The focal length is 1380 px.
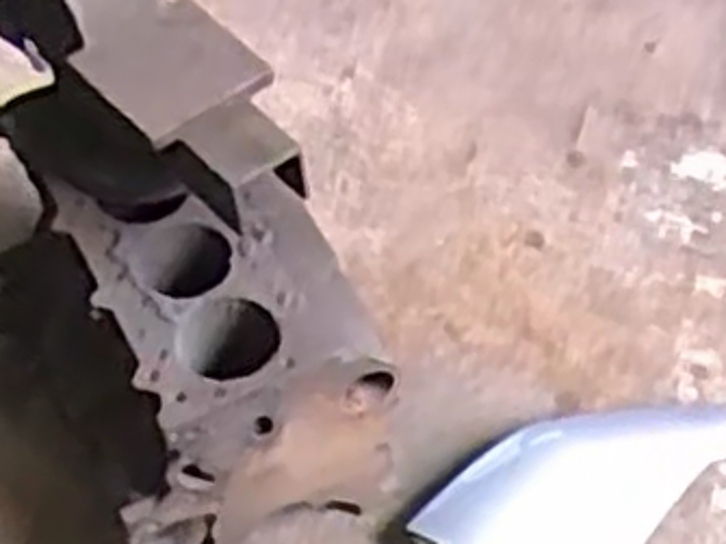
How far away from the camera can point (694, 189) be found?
179.2 centimetres

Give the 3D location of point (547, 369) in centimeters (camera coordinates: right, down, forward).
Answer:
(22.3, 11.8, 164.8)

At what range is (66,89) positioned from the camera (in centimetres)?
135.1

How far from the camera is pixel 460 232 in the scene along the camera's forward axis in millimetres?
1764

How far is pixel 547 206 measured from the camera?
182.4cm

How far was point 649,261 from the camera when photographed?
67.15 inches

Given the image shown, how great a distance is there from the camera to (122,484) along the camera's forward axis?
1557mm

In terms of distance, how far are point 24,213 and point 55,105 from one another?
395 millimetres

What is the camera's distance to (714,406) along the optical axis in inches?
60.72

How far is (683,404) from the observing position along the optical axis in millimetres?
1553

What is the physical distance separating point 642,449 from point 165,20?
26.13 inches

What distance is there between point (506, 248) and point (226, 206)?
0.656m

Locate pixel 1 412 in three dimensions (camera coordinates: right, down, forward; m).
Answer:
(-0.423, 0.169, 1.669)

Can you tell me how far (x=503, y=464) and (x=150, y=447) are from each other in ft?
1.297

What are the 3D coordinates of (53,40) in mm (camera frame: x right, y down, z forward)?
(-278, -208, 1317)

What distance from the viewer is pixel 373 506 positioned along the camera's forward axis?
1.485 m
